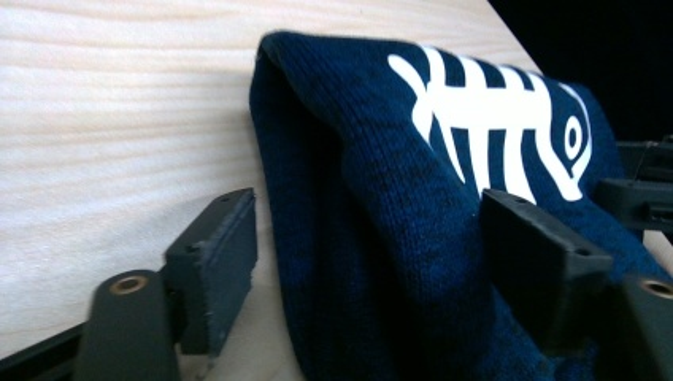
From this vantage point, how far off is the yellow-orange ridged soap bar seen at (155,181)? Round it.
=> This photo doesn't show any yellow-orange ridged soap bar.
Work out how far the garment seen at (357,197) is from the camera's viewpoint. Round it.
=> Approximately 3 inches.
